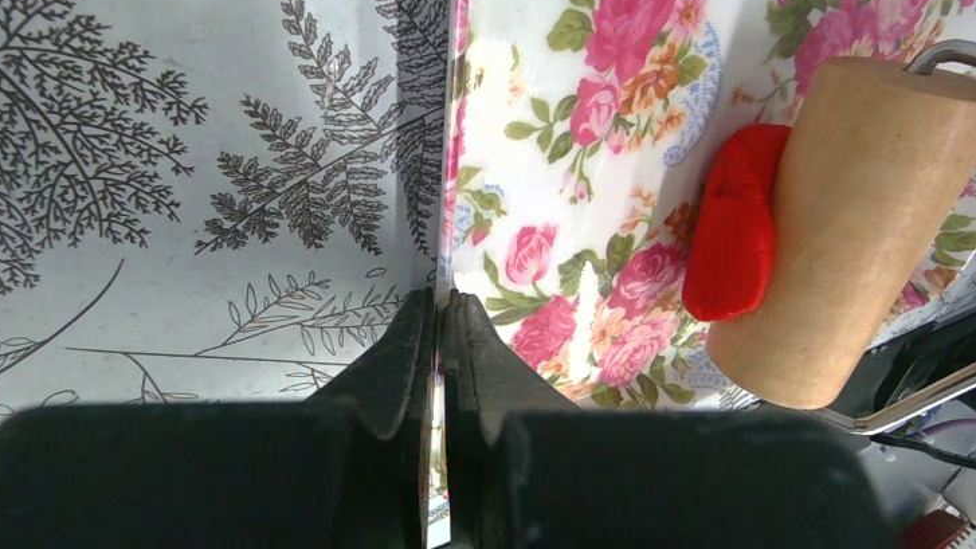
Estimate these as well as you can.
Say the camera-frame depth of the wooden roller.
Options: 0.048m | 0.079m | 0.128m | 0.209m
0.128m
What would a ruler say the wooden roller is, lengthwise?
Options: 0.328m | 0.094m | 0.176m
0.094m
